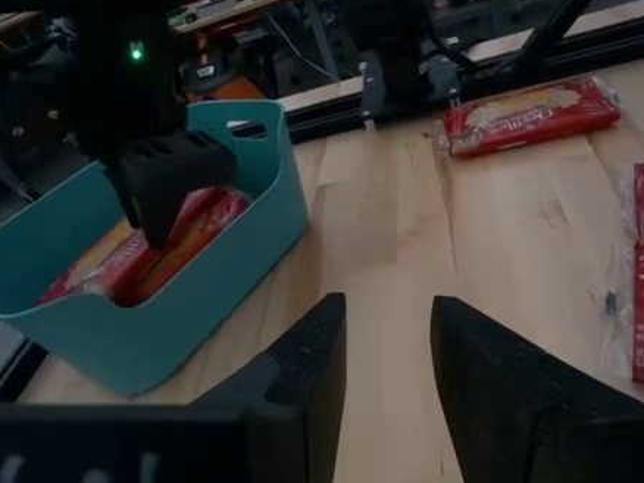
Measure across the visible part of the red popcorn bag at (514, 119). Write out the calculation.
Real span ≈ 16.7 cm
Edges: (443, 135), (613, 98)
Span in the image = √((613 − 443)² + (135 − 98)²) = 174 px
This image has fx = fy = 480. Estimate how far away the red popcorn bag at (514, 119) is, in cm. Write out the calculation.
Distance from the camera = focal length × real span / span in the image = 480 × 16.7 / 174 = 46.1 cm
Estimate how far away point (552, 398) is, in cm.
6.1
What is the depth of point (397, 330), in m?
0.342
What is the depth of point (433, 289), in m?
0.364
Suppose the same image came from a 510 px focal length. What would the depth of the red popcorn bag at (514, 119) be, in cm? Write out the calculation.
Distance from the camera = focal length × real span / span in the image = 510 × 16.7 / 174 = 48.9 cm
